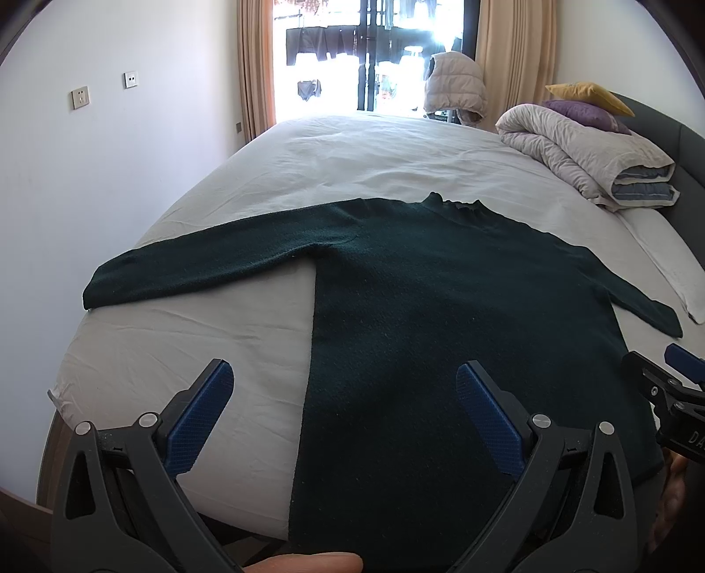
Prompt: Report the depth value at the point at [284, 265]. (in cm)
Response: about 33.1 centimetres

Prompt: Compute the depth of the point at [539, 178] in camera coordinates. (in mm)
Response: about 751 millimetres

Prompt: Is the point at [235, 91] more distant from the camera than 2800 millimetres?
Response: nope

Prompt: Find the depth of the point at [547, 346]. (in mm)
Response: about 243 millimetres

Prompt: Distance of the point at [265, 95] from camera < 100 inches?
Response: yep

